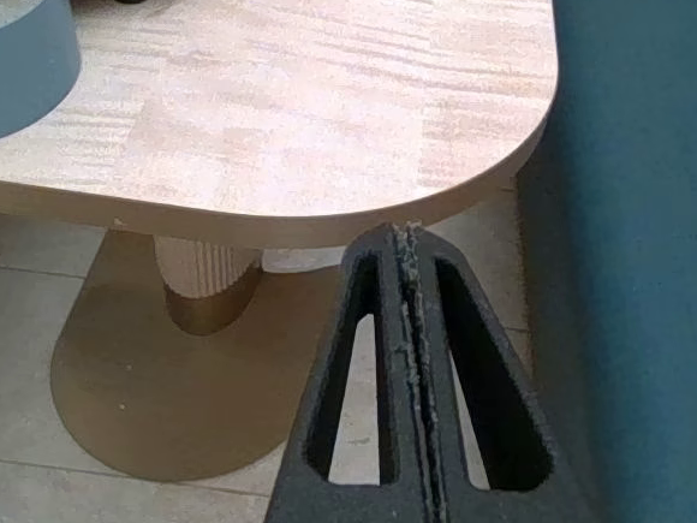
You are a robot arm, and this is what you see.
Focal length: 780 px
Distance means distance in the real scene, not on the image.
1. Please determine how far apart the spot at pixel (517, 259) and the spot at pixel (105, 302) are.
0.625m
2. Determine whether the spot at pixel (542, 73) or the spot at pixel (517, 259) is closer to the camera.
the spot at pixel (542, 73)
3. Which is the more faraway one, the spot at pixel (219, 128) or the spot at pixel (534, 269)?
the spot at pixel (534, 269)
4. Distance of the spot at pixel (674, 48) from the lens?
1.029m
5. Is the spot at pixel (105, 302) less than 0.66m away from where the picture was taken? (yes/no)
no
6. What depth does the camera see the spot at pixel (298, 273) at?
1.195m
